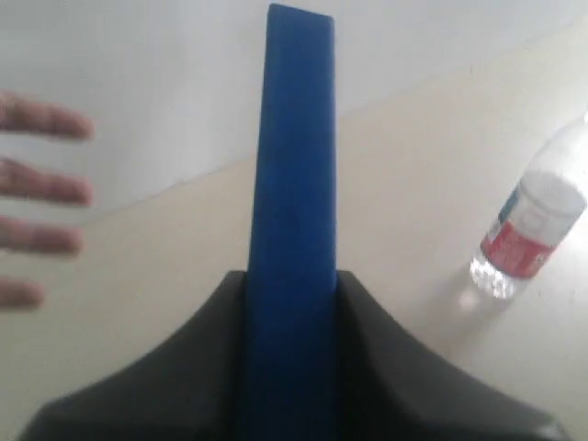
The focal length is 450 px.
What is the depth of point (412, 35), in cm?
69.0
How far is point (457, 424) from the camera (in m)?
0.053
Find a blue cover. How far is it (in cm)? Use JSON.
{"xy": [288, 401], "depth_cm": 9.9}
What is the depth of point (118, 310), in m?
0.417
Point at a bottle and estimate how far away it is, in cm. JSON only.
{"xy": [546, 202], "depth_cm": 42.7}
